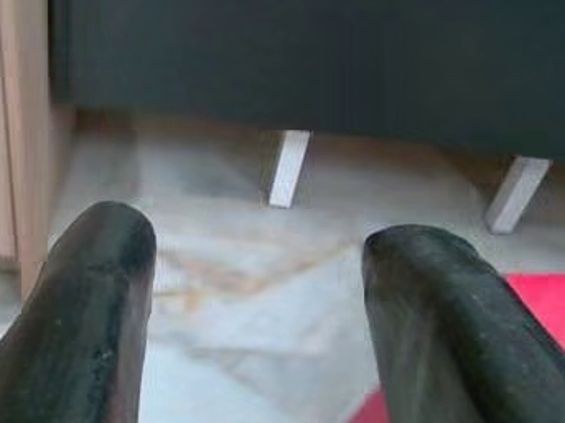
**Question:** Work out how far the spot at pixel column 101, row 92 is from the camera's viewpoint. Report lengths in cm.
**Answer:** It's about 87.4 cm away.

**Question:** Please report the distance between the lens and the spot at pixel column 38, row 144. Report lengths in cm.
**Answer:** Somewhere near 80.3 cm.

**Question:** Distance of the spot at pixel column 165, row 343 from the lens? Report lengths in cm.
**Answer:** About 89.9 cm.

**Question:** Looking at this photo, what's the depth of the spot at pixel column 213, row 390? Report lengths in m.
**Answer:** I'd say 0.861 m.

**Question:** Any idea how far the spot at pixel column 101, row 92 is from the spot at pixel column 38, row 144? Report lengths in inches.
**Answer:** About 4.7 in, straight-line.

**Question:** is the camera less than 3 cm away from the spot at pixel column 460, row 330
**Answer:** no

